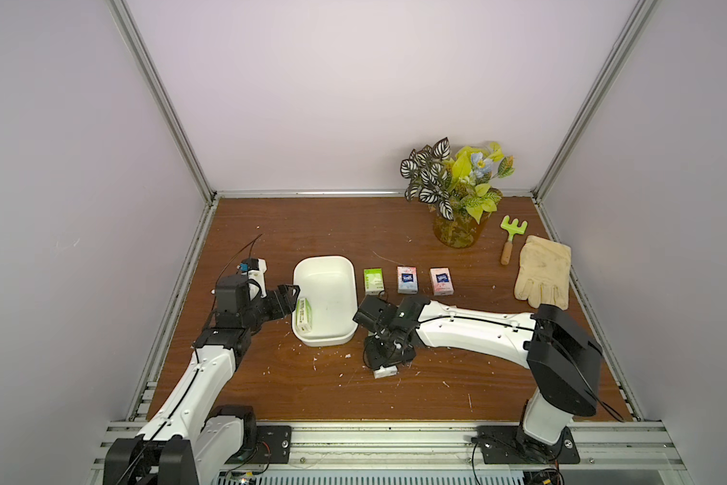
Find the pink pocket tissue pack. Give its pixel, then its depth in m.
(441, 277), 0.984 m
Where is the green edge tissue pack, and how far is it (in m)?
(303, 315), 0.891 m
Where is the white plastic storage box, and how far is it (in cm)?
(326, 309), 95.5 cm
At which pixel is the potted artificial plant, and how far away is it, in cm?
(460, 191), 93.0 cm
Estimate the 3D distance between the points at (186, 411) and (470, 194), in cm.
75.5
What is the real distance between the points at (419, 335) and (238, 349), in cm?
31.9
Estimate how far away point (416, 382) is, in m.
0.833
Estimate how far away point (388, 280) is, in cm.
101.2
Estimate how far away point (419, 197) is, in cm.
93.8
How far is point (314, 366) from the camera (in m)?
0.860
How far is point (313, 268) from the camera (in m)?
0.978
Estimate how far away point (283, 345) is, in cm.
89.5
